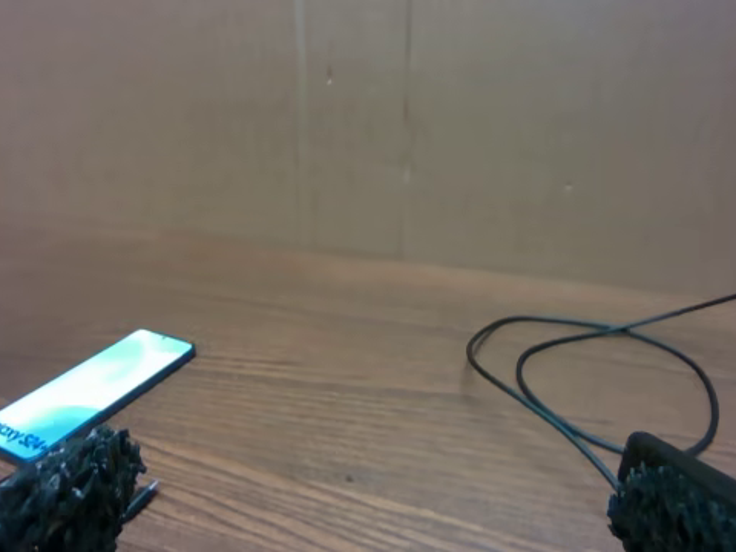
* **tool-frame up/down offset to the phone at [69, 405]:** 18 cm down
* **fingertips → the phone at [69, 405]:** 38 cm
